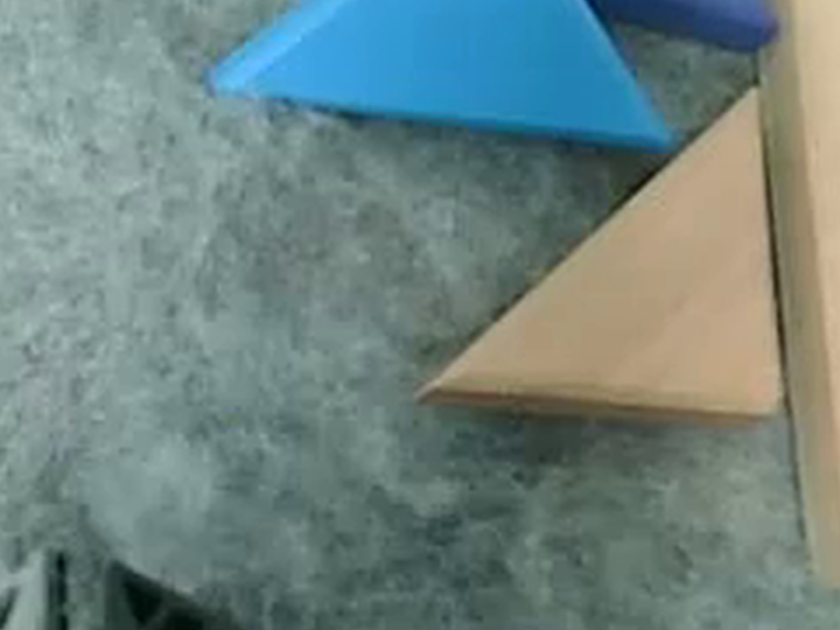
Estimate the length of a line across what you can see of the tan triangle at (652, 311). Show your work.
Real span ≈ 2.4 cm
Opposite edges: (585, 238), (750, 418)
Apparent span = √((750 − 585)² + (418 − 238)²) = 244 px
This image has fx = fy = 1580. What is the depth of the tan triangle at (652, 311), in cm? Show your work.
Distance = focal length × real span / apparent span = 1580 × 2.4 / 244 = 15.5 cm
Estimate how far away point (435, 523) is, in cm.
15.1
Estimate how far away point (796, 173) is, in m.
0.16
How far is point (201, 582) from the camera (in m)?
0.15
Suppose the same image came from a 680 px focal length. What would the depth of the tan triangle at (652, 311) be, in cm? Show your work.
Distance = focal length × real span / apparent span = 680 × 2.4 / 244 = 6.7 cm
